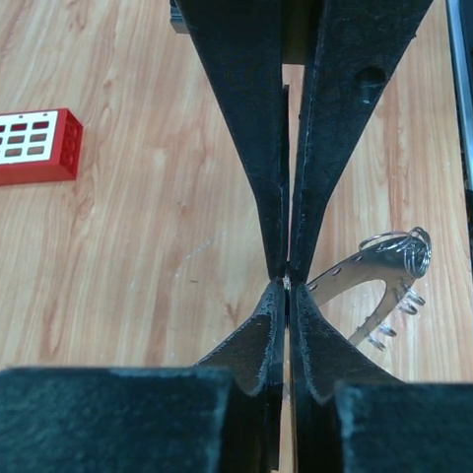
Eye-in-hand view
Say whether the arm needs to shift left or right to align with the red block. Left.
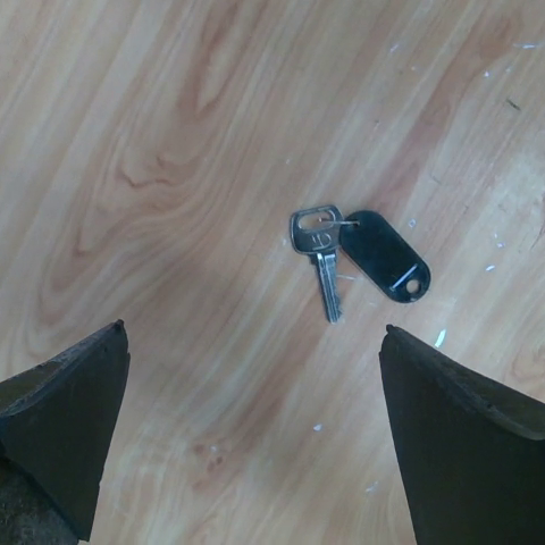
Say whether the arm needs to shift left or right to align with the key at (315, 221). Right.
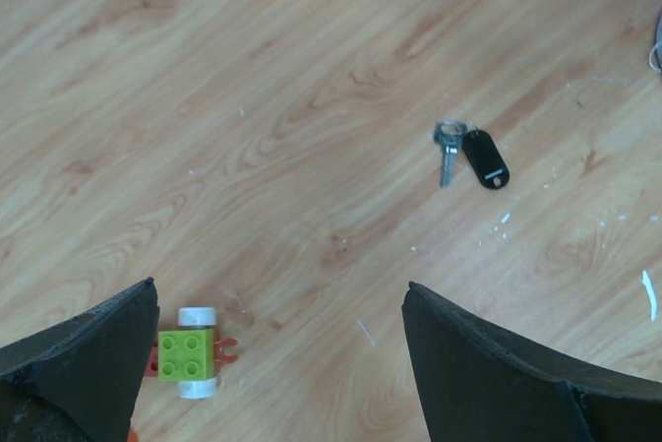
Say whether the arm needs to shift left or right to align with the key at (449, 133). Right.
